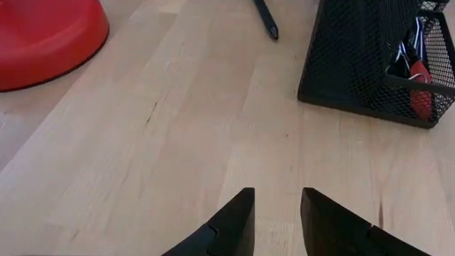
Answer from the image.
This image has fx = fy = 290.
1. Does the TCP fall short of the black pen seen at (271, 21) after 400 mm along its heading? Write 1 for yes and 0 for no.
0
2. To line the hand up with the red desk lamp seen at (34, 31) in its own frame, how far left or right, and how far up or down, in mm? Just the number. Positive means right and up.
[-175, 68]
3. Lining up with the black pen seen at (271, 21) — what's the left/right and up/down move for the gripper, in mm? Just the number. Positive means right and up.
[17, 81]
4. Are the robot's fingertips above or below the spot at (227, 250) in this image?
above
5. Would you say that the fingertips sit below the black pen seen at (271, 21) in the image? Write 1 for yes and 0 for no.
1
